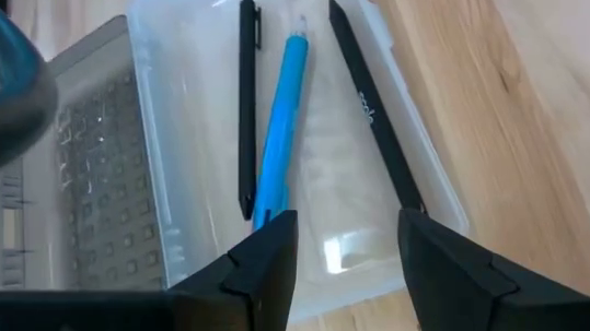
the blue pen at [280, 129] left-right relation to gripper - Left
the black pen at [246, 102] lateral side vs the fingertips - Left
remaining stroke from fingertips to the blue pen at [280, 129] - 8.6 centimetres
